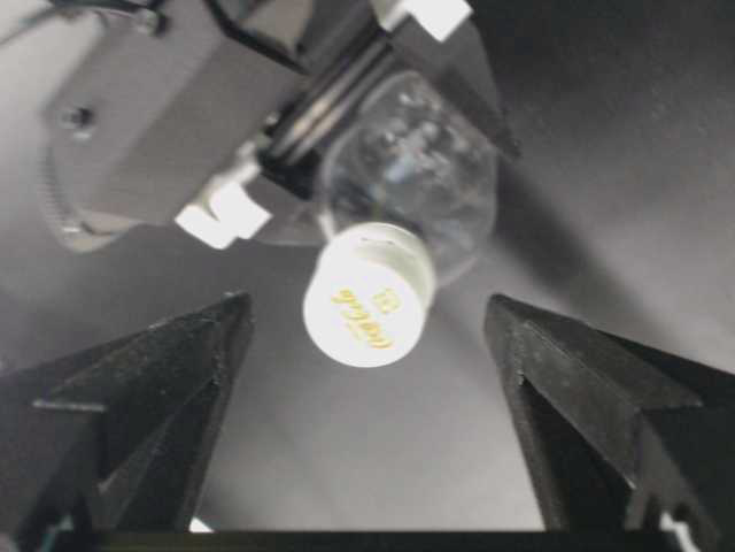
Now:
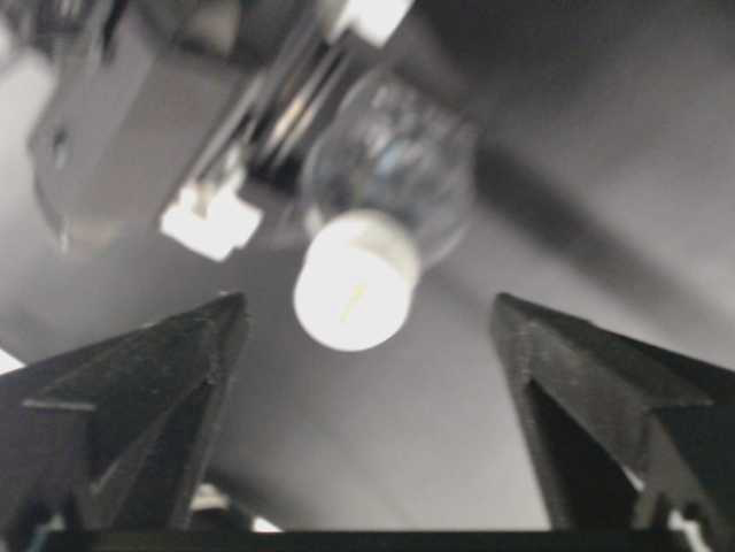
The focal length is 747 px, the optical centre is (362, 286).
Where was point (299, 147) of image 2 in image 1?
[318, 146]
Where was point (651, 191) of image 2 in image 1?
[659, 238]
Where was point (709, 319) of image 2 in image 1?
hidden
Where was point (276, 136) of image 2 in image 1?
[295, 131]
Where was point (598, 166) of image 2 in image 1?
[610, 205]
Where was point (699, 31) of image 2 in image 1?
[733, 85]
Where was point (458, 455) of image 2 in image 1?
[422, 478]
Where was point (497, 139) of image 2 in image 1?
[512, 163]
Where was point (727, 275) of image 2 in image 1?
[721, 333]
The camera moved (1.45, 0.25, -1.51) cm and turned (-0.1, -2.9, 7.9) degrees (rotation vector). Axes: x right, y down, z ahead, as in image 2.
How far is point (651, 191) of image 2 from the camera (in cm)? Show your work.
Same point in image 1: (659, 238)
Lens distortion: small
Without the rotation = (659, 238) rotated by (0.1, 2.9, -7.9) degrees = (694, 192)
Disparity in x = 694 − 651 = 43 px
Pixels from centre = 694 − 362 = 332 px
Depth = (focal length × move right − pixels from centre × move ahead) / disparity = (747 × 1.45 − 332 × (-1.51)) / 43 = (1083.15 − (-501.32)) / 43 = 1584.47 / 43 = 36.8 cm
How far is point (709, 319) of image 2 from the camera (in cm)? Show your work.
Same point in image 1: hidden, so can't triangulate
Depth by eye ≈ 39.5 cm
